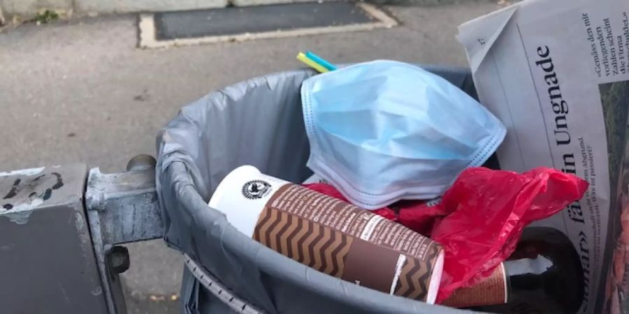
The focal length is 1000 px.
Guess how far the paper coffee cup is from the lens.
About 65.5 centimetres from the camera.

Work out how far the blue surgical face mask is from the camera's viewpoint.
Depth: 77.6 centimetres.

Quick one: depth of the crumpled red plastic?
I'd estimate 72.2 centimetres.

